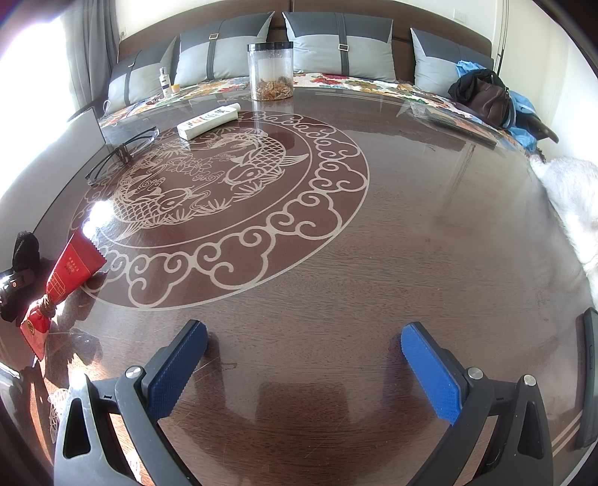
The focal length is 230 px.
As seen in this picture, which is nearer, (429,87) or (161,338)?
(161,338)

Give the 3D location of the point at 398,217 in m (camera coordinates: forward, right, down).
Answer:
(0.164, 0.074, -0.030)

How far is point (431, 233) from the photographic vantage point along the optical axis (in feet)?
0.510

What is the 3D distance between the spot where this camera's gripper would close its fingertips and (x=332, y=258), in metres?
0.041

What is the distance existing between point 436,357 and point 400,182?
0.542 feet

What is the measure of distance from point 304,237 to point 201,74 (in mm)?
1278

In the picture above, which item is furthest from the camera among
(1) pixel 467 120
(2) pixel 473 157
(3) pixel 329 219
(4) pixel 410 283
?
(1) pixel 467 120

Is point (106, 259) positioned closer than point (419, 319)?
No

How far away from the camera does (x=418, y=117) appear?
0.325 meters

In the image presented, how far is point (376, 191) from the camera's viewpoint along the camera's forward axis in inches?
7.17

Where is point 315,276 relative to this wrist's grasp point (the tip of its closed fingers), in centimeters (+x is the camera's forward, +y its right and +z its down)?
(0.5, 0.6, -2.5)

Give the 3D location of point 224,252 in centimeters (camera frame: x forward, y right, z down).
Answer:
(14.4, -5.1, -0.2)

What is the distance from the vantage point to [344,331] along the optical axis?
0.115 metres

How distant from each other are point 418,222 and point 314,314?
110 millimetres

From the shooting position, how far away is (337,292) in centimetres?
12.8

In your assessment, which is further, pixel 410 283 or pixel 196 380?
pixel 410 283

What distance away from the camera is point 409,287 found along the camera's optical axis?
12.9 centimetres

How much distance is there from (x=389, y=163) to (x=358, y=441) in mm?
234

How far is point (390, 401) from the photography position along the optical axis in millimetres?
91

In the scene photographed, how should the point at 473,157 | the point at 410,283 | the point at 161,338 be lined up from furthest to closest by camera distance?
the point at 473,157 → the point at 410,283 → the point at 161,338

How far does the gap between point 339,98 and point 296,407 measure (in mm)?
464

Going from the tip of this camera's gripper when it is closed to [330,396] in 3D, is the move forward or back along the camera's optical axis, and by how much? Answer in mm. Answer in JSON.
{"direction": "back", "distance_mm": 35}

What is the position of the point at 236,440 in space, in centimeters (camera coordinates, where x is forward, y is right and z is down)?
(8.0, -3.1, 8.7)

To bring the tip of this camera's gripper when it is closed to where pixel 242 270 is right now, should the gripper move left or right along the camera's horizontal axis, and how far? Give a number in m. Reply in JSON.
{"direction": "left", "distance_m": 0.037}

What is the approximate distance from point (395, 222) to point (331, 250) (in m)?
0.057

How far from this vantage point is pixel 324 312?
12.1 centimetres

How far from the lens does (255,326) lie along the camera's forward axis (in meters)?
0.116
